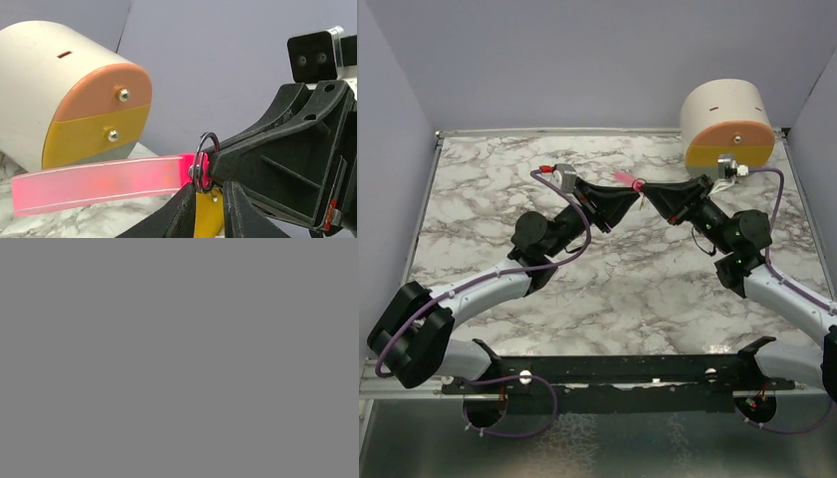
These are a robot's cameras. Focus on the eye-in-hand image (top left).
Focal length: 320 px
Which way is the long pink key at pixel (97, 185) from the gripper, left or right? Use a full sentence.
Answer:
The side of the gripper that the long pink key at pixel (97, 185) is on is the left.
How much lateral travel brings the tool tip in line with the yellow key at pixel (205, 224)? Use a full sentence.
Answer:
To be in line with the yellow key at pixel (205, 224), the fingertips should slide 0.3 cm left.
